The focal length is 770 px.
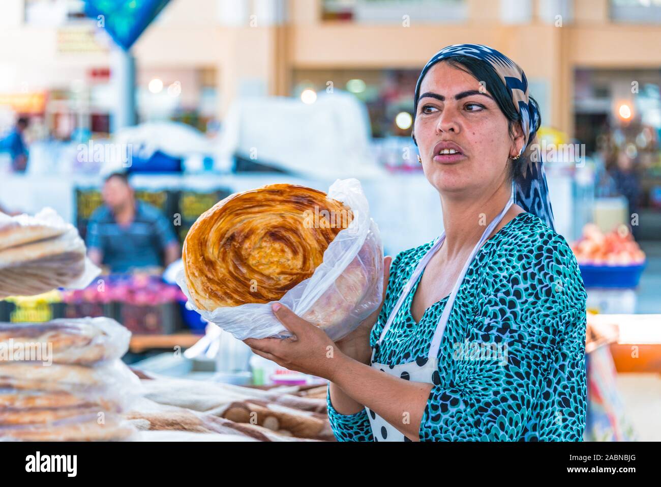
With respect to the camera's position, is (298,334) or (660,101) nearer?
(298,334)

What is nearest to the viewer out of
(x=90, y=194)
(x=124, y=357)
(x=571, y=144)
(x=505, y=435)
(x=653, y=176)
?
(x=505, y=435)

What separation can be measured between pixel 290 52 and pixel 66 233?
579 inches

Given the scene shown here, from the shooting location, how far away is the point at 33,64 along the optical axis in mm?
17438

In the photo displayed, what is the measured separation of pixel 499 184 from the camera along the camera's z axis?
156 centimetres

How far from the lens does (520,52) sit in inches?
608

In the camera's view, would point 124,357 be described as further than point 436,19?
No

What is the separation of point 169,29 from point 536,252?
1654 centimetres

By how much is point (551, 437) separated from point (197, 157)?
6.03 m

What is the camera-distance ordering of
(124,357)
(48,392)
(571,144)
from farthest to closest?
(571,144)
(124,357)
(48,392)

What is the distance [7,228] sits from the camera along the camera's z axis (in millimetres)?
2051

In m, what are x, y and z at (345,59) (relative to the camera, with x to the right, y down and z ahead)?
(0.32, -3.87, 16.30)

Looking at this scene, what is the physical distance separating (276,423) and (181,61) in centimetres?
1560

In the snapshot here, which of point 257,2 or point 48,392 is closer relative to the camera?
point 48,392

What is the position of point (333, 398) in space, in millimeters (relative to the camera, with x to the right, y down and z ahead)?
(7, 347, 1728)

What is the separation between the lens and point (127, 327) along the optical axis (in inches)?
197

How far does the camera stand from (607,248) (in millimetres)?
5863

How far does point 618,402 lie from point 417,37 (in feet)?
45.2

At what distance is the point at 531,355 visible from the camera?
1.35m

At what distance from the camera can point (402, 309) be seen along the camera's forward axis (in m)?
1.66

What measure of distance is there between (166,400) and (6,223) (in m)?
0.67

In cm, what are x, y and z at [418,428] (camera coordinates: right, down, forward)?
(16, 33, 138)

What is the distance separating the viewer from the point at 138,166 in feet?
22.9
